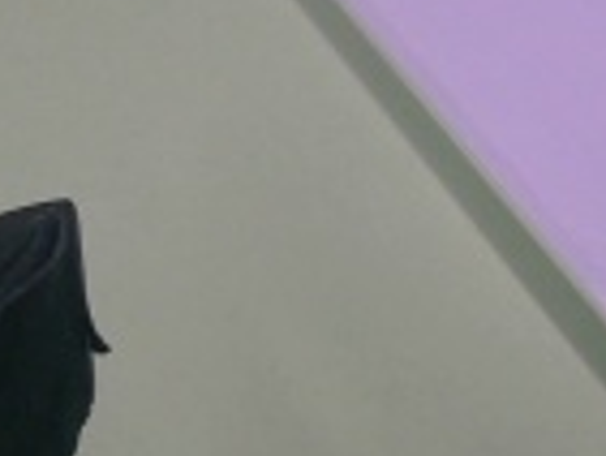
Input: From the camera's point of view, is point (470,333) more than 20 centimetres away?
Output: Yes.
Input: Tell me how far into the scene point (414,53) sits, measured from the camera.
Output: 32.3 centimetres.
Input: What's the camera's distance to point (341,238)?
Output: 27.1 centimetres.
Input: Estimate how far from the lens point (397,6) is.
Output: 33.7 centimetres.
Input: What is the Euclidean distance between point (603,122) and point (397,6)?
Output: 8.6 centimetres.
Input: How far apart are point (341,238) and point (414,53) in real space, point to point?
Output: 8.7 centimetres.
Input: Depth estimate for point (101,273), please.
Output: 26.0 centimetres.
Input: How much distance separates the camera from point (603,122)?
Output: 30.8 centimetres.
